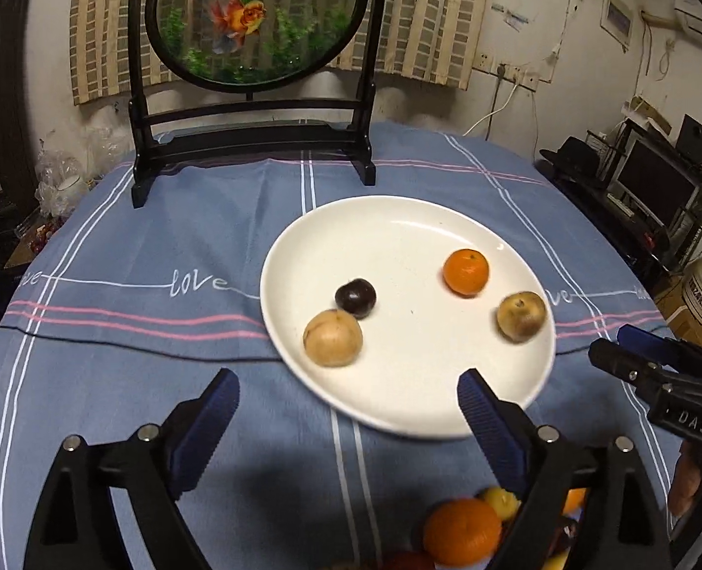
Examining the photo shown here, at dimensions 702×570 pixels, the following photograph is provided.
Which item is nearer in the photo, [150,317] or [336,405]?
[336,405]

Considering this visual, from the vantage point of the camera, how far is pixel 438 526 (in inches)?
4.73

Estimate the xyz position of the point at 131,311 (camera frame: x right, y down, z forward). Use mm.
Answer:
(-194, 23, 216)

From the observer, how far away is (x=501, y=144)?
1.091 m

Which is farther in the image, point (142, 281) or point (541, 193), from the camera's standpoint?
point (541, 193)

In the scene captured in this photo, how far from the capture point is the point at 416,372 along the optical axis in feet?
0.705

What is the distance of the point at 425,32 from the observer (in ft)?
2.155

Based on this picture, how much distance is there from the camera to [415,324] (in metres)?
0.246

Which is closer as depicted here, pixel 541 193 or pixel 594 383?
pixel 594 383

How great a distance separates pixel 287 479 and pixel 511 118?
1389 mm

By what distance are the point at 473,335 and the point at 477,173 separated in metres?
0.346

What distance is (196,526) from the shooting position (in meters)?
0.120

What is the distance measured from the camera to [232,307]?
0.225m

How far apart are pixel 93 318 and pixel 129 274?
6.2 cm

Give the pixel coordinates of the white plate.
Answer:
(397, 419)

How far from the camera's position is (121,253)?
26.2 cm

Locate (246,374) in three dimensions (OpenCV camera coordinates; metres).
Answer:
(-0.074, 0.063, 0.198)

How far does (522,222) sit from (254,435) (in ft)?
1.379
